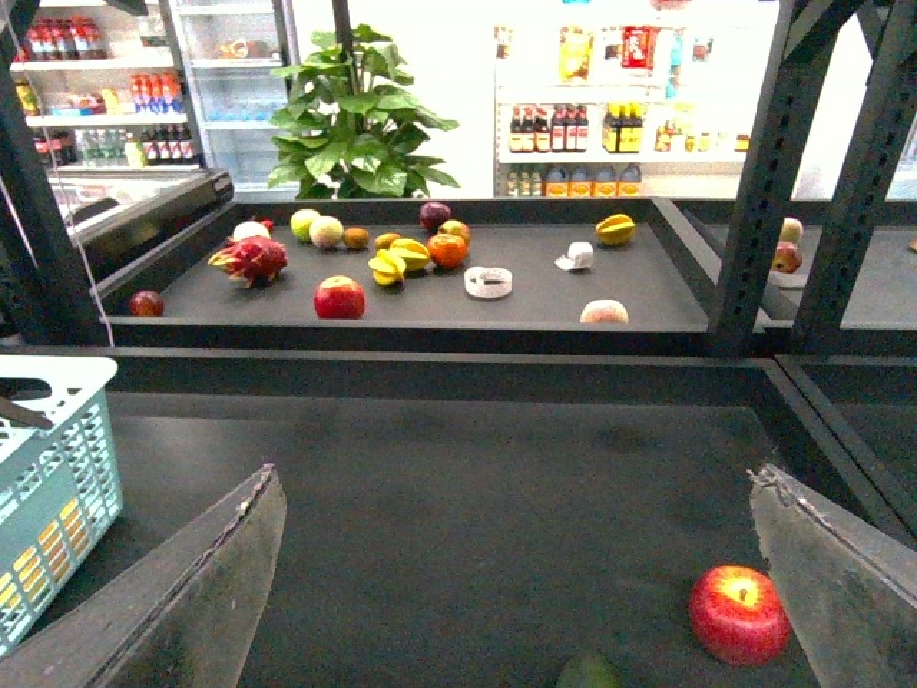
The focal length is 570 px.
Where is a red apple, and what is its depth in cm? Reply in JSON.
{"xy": [338, 297], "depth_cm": 105.7}
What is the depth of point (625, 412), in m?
0.82
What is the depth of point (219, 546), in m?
0.08
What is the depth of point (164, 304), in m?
1.19
